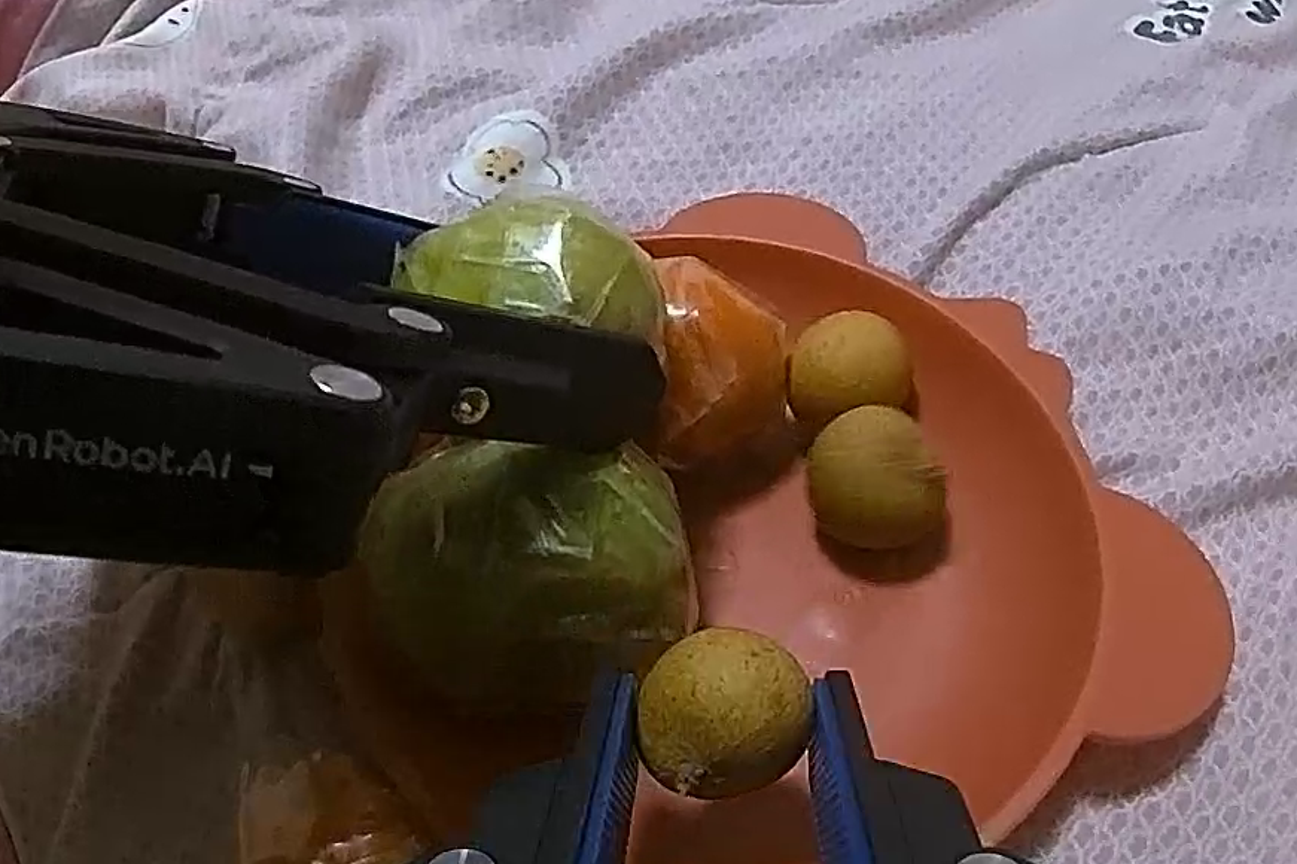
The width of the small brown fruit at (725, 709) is 0.8 inches.
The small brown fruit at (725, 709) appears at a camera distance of 4.2 inches.
